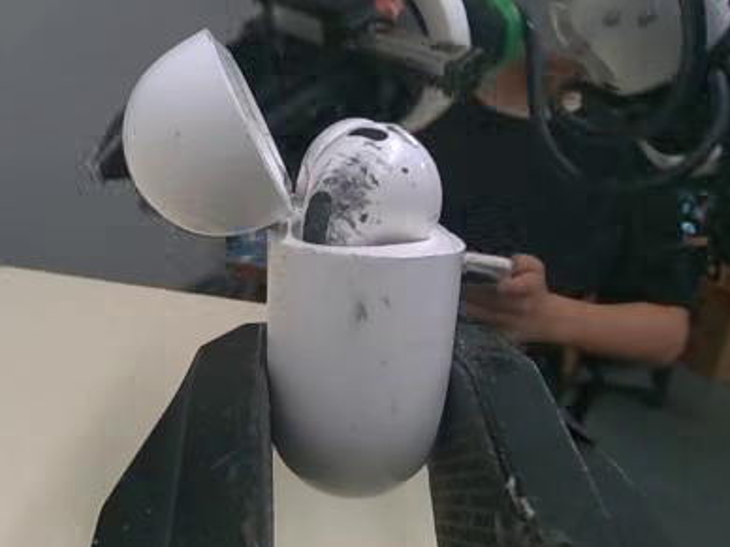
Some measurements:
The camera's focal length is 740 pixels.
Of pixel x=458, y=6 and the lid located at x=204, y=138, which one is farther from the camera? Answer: pixel x=458, y=6
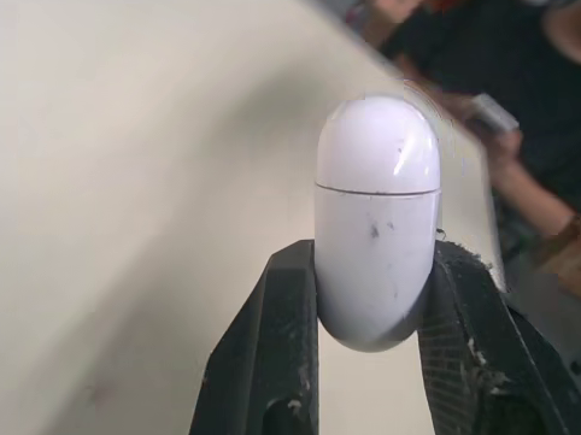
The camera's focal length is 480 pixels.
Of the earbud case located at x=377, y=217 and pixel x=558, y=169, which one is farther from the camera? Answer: pixel x=558, y=169
